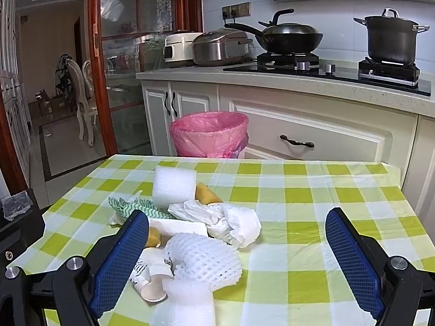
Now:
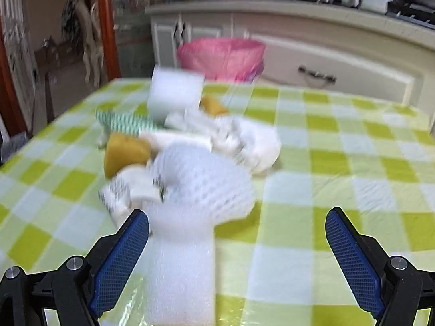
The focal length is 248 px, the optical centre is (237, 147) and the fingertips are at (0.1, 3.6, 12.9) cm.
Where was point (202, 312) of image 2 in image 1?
out of view
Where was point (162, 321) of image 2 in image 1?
out of view
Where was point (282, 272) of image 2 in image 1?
[264, 321]
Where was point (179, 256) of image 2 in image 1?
[189, 313]
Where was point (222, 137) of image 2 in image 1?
[214, 222]
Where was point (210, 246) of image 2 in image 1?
[210, 305]
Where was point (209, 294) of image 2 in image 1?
out of view
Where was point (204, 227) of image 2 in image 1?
[205, 294]
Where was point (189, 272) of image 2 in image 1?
[197, 324]
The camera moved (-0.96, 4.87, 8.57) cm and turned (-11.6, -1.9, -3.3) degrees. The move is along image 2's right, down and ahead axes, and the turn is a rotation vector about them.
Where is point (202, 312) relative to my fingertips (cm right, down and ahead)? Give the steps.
In image 1: out of view, so can't triangulate
Depth by eye ≈ 15.2 cm
Right of the camera ≈ -2.6 cm
Down from the camera ≈ 12.1 cm
Offset = (right, down, depth) - fingertips = (-2.6, 12.1, 15.2) - (0.1, 3.6, 12.9) = (-2.7, 8.5, 2.3) cm
Would closing now pinch that exact spot? no
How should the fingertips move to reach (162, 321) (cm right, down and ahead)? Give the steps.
In image 1: out of view, so can't triangulate
Depth by eye ≈ 14.7 cm
Right of the camera ≈ -5.7 cm
Down from the camera ≈ 13.2 cm
Offset = (right, down, depth) - fingertips = (-5.7, 13.2, 14.7) - (0.1, 3.6, 12.9) = (-5.8, 9.6, 1.8) cm
Would closing now pinch that exact spot? no
